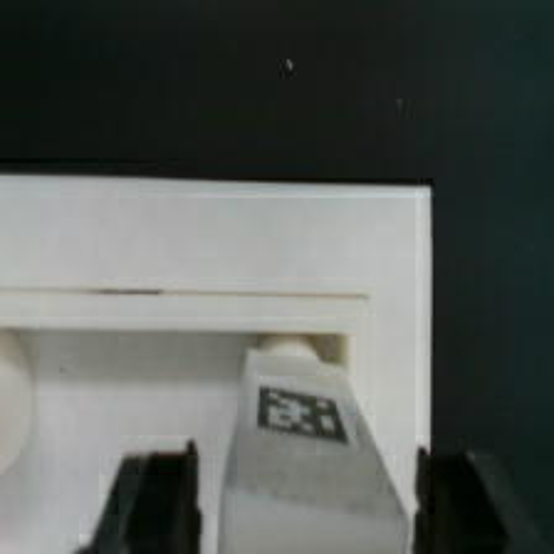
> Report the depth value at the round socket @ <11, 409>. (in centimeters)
14.0 centimeters.
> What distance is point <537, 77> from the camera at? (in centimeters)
15.5 centimeters.
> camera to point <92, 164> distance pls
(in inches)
6.0 inches.
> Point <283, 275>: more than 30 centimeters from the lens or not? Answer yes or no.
No.
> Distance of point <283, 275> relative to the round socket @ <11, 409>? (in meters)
0.102 meters.
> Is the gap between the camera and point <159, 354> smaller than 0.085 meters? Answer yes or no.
No.
